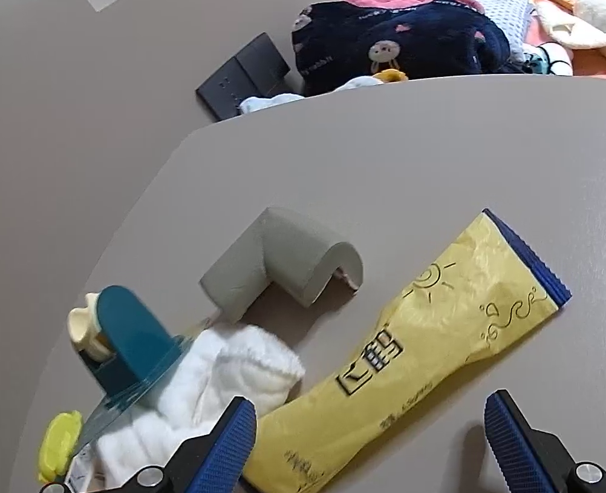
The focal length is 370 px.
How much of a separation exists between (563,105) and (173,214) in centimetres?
32.1

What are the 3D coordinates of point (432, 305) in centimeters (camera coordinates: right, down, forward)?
(4.2, 1.9, 11.4)

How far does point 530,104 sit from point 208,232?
240 millimetres

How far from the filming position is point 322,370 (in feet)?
0.50

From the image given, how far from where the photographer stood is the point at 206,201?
307 mm

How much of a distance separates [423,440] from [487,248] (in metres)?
0.07

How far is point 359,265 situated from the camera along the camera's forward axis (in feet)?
0.54

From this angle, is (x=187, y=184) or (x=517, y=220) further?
(x=187, y=184)

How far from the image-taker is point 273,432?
11.3 centimetres

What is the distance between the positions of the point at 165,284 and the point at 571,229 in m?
0.26

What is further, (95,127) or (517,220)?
(95,127)

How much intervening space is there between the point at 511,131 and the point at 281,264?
152 millimetres

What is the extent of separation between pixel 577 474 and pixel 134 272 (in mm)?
330

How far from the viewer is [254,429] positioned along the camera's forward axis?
0.11 m

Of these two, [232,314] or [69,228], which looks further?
[69,228]

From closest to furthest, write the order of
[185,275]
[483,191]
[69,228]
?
[483,191] < [185,275] < [69,228]

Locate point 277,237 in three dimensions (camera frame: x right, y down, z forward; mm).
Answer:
(-12, -4, 171)

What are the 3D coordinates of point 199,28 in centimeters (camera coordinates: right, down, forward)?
(-15.8, -30.8, 44.6)

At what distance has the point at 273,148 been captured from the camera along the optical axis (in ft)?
1.00

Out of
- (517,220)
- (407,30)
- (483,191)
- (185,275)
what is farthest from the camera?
(407,30)

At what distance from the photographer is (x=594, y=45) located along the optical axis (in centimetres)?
53.8

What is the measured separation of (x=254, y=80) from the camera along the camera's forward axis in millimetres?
527

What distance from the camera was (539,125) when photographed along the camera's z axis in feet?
0.59
